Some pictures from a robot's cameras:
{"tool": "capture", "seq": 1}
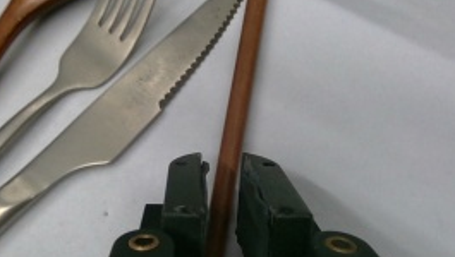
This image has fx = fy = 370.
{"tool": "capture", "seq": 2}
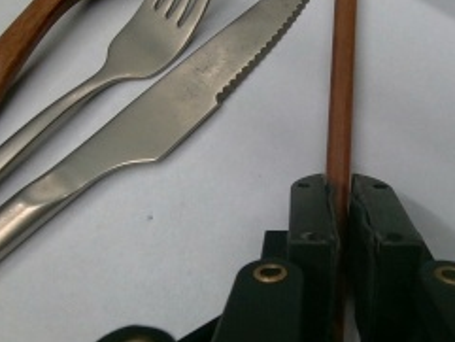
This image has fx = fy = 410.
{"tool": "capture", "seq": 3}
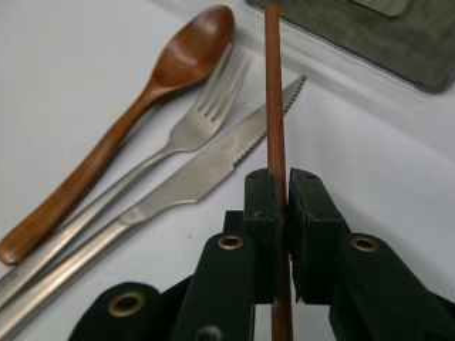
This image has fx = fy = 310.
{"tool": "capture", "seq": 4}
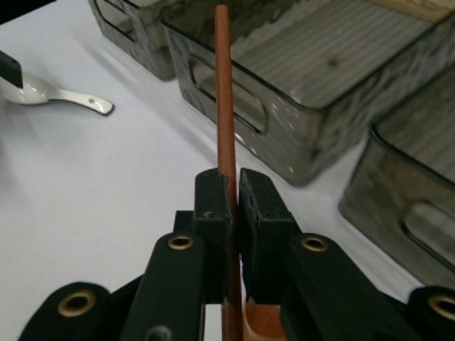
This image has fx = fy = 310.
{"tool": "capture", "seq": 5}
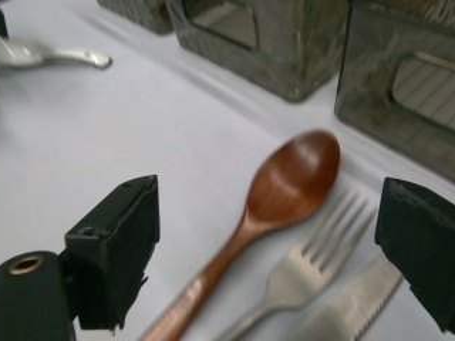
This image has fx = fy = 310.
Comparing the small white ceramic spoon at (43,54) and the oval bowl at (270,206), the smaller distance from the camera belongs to the oval bowl.
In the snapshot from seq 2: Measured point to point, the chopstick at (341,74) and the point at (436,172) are 0.04 m apart.
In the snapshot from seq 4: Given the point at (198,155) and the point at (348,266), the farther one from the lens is the point at (198,155).
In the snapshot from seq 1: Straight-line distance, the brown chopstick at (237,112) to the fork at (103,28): 0.06 m.
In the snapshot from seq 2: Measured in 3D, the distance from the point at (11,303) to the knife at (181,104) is 0.07 m.
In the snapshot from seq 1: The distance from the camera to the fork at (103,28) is 0.14 m.
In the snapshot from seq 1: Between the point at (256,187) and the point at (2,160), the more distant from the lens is the point at (2,160).
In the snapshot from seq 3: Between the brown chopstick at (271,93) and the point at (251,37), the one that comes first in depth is the brown chopstick at (271,93).
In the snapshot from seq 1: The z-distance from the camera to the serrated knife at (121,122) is 0.12 m.
